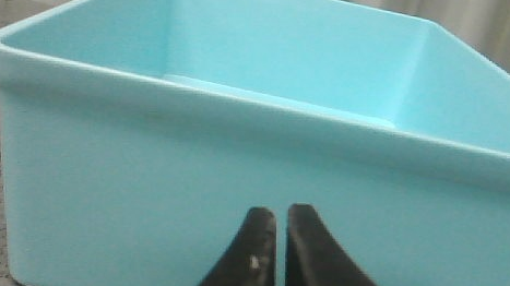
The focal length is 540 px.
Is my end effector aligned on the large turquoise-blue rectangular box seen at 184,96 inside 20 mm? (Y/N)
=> N.
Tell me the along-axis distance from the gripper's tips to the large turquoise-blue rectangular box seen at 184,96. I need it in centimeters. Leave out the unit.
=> 7.7
